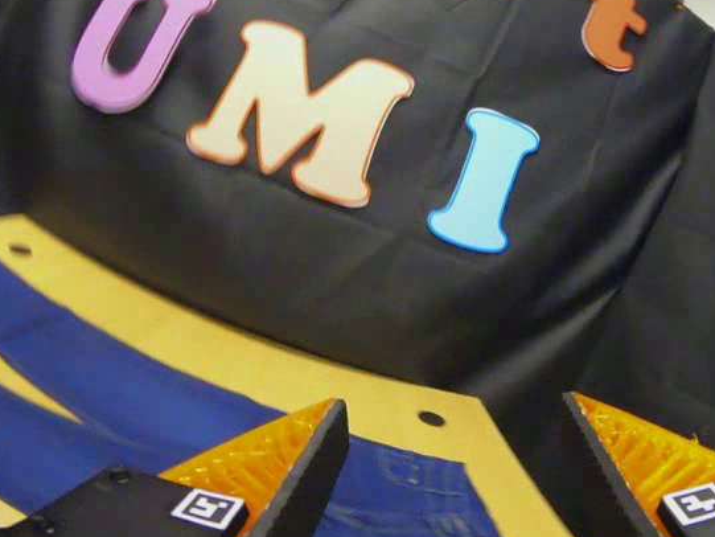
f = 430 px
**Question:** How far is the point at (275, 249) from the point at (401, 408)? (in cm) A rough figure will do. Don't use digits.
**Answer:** Forty-one centimetres

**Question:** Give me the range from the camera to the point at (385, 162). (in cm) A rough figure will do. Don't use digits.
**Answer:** Seventy-five centimetres

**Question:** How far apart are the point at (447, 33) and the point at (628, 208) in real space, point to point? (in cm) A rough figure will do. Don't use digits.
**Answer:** Sixty-three centimetres

